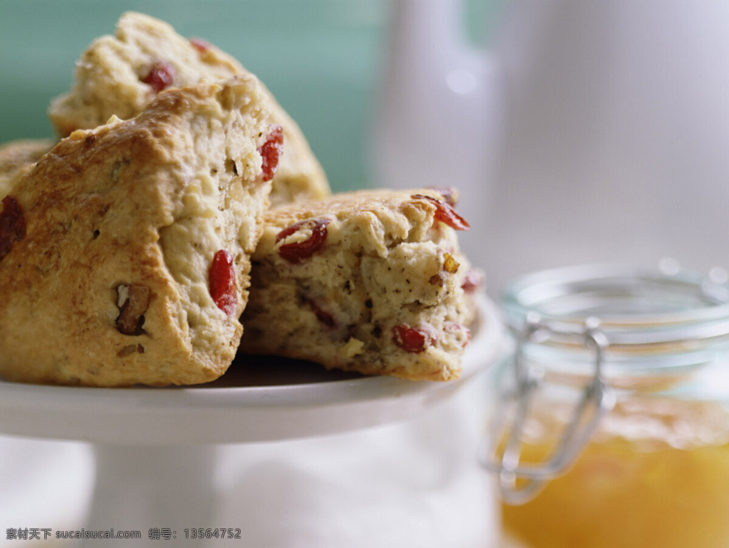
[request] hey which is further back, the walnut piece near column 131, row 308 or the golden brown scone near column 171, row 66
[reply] The golden brown scone
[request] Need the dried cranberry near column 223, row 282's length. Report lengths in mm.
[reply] 14 mm
